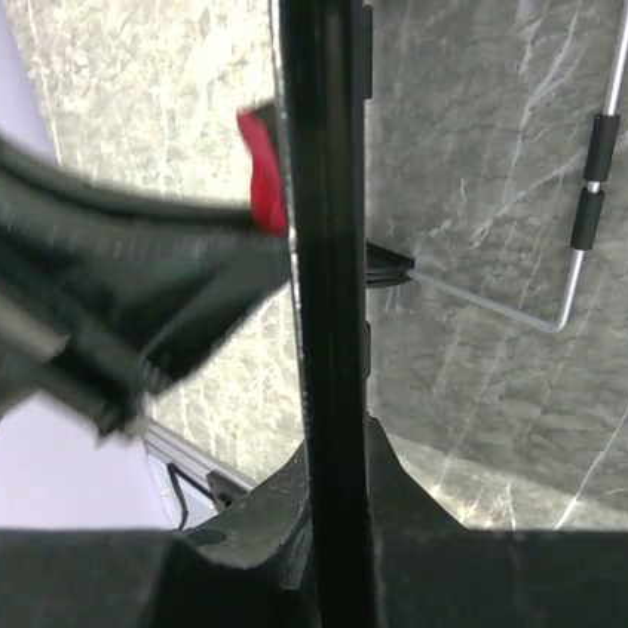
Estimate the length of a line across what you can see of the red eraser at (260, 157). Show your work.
Real span ≈ 4.5 cm
Opposite edges: (254, 107), (270, 234)
Apparent span = √((270 − 254)² + (234 − 107)²) = 128 px
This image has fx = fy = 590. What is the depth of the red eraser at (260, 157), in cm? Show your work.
Depth = focal length × real span ÷ apparent span = 590 × 4.5 ÷ 128 = 20.7 cm
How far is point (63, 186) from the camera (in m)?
0.180
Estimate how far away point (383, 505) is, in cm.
8.7
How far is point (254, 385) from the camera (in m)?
0.556
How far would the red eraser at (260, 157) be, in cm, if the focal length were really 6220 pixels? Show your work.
Depth = focal length × real span ÷ apparent span = 6220 × 4.5 ÷ 128 = 218.7 cm
